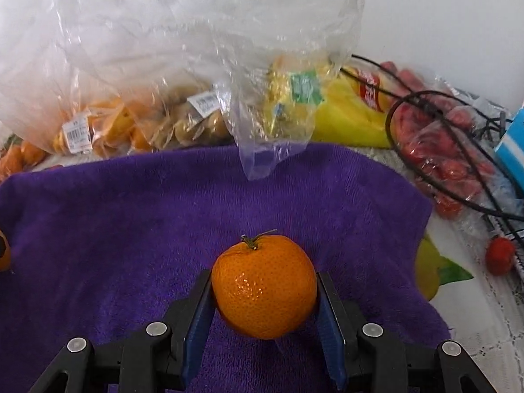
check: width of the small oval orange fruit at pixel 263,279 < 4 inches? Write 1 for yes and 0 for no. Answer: 1
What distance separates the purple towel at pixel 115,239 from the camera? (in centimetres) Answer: 18.0
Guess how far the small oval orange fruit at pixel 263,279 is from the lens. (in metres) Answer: 0.096
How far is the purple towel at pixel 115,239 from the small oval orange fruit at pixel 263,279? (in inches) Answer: 5.4
